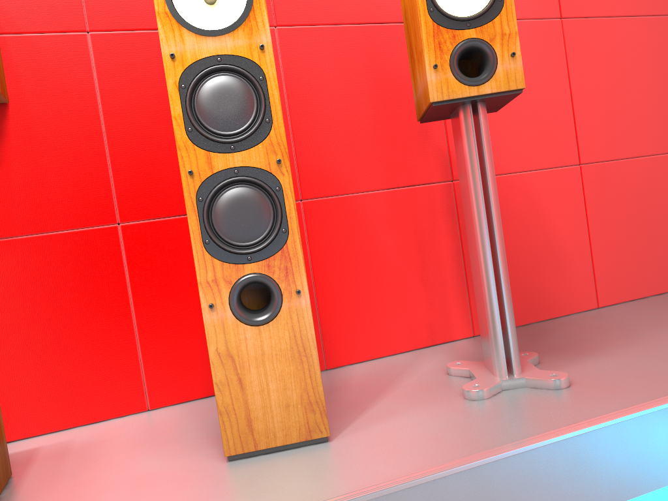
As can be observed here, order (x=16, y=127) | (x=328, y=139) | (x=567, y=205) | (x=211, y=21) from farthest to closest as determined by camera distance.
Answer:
1. (x=567, y=205)
2. (x=328, y=139)
3. (x=16, y=127)
4. (x=211, y=21)

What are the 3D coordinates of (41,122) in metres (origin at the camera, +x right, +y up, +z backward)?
(-0.74, 0.32, -1.46)

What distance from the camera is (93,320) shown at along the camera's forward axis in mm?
1489

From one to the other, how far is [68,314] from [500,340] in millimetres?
1061

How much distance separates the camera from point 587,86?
1.99 m

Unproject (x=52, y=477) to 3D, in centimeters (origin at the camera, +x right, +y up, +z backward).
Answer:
(-56, -45, -115)

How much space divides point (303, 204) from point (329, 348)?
43 cm

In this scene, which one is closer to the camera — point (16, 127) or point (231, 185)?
point (231, 185)

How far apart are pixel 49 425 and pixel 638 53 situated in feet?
7.29

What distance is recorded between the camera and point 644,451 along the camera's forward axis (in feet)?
3.45

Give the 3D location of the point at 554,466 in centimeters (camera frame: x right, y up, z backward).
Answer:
(38, -37, -99)

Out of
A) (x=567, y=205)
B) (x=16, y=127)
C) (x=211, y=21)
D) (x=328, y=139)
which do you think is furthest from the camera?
(x=567, y=205)

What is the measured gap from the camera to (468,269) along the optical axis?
1.84 m

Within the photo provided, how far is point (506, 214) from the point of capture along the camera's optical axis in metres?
1.89

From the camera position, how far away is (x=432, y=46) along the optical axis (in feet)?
4.01

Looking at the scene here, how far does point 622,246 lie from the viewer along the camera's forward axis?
2.04m

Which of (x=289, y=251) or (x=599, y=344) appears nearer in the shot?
(x=289, y=251)

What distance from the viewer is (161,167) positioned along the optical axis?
60.9 inches

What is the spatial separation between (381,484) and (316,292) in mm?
824

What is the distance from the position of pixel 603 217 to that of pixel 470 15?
1096 mm

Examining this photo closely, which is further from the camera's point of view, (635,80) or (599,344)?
(635,80)

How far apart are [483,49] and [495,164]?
2.30 feet

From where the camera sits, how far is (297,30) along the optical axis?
5.48 ft
